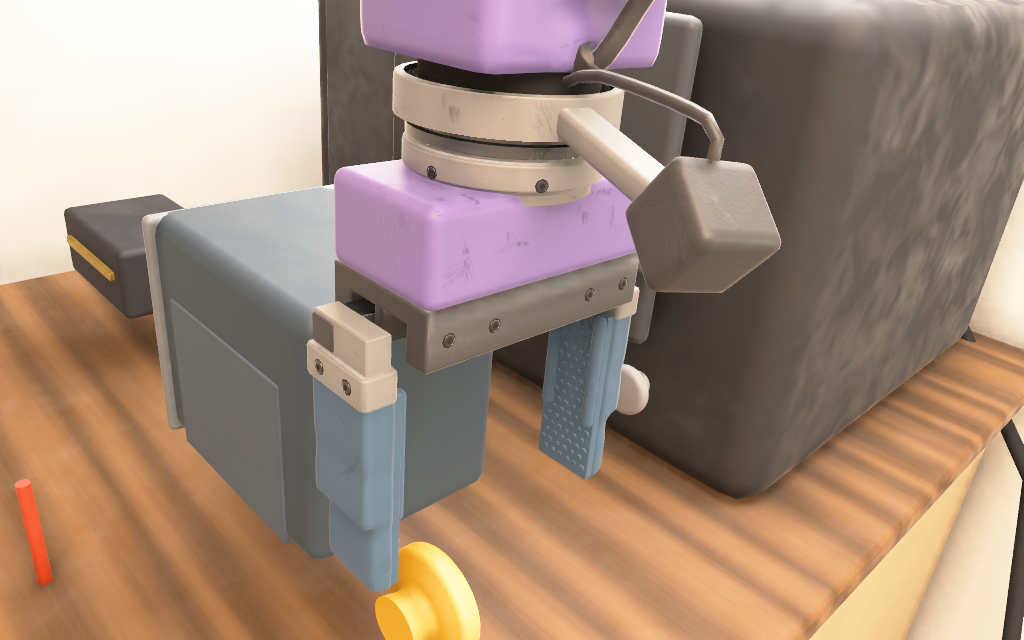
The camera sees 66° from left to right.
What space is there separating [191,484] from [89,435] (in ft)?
0.348

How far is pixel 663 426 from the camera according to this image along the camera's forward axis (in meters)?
0.608

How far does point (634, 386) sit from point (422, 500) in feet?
0.621

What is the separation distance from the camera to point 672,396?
594 mm

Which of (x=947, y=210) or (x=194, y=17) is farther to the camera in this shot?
(x=194, y=17)

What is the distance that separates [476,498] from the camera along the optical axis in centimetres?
57.1

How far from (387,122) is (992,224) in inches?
22.96

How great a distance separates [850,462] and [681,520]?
18.0 centimetres

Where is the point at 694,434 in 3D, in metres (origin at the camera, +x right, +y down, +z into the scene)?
(0.136, 0.085, 0.588)

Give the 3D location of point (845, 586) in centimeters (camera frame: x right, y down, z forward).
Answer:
(22.2, 17.8, 52.7)

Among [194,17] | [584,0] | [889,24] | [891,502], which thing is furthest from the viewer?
[194,17]

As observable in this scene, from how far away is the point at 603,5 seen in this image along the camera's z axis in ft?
0.702

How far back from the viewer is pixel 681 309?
0.568 metres

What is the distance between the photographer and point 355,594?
0.481 meters

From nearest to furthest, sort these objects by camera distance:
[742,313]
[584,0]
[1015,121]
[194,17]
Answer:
[584,0], [742,313], [1015,121], [194,17]

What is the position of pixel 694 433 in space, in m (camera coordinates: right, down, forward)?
(0.136, 0.084, 0.588)

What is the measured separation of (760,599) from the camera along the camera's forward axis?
1.657 ft

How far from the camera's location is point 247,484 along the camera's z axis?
397 mm

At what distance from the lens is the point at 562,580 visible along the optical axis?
506mm

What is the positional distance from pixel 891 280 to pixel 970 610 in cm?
62.3

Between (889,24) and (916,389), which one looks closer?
(889,24)

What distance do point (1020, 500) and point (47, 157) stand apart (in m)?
1.093

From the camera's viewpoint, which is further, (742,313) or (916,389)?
(916,389)
